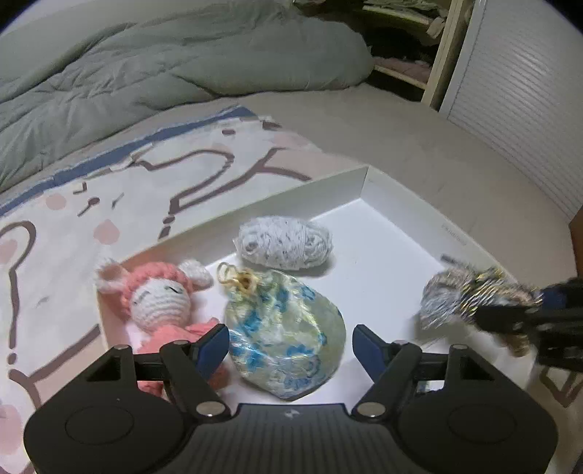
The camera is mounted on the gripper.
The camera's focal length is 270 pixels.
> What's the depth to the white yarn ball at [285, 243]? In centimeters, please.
22.2 cm.
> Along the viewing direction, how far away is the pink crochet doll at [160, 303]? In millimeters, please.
165 mm.
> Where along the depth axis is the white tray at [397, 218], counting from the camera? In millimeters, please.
308 mm.
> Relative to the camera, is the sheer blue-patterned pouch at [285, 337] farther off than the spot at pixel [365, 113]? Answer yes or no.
No.
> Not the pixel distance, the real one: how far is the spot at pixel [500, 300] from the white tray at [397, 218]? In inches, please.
7.3 in.
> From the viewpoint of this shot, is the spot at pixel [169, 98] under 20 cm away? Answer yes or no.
No.
